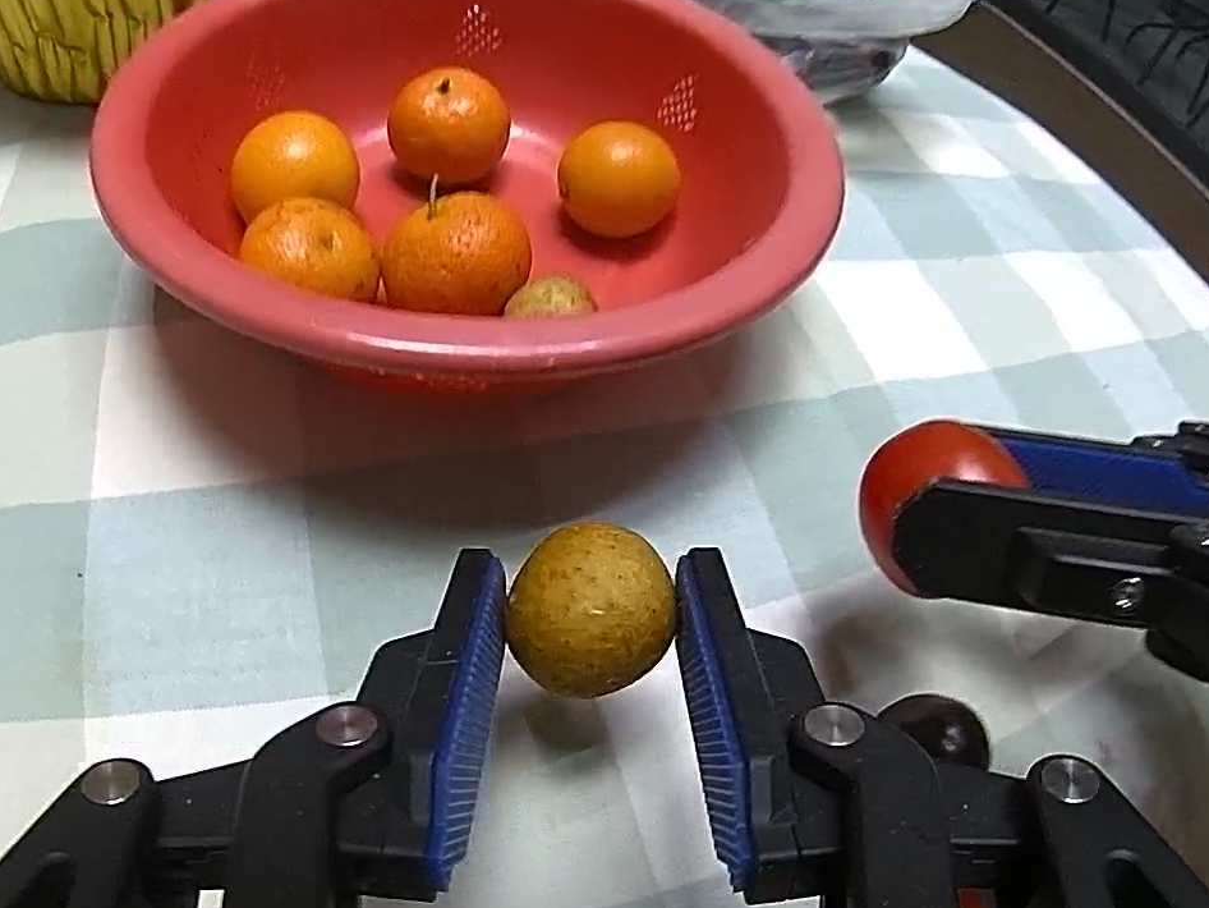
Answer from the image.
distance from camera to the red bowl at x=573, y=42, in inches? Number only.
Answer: 10.3
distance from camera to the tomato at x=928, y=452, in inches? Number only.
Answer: 5.0
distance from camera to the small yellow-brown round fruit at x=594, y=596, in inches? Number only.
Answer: 4.3
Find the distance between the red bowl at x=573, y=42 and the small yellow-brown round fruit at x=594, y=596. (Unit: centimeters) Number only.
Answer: 21.3
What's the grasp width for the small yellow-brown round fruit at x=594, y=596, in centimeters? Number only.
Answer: 2.6
